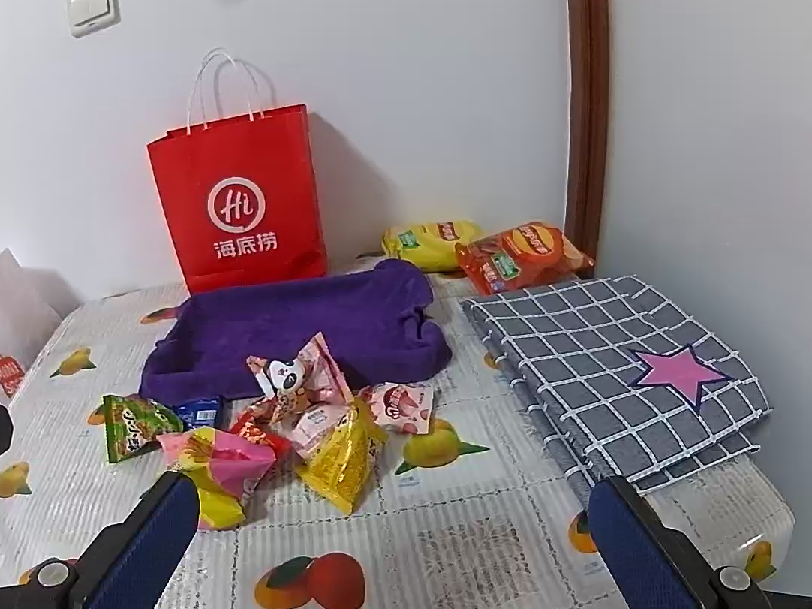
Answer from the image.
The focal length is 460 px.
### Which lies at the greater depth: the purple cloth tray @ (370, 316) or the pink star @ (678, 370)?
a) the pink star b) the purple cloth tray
b

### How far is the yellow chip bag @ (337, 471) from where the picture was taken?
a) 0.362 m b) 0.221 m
a

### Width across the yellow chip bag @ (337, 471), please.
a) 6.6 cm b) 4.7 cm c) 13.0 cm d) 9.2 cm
b

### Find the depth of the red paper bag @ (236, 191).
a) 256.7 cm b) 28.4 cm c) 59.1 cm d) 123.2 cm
c

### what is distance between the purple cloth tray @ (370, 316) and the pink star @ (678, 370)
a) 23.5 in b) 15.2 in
b

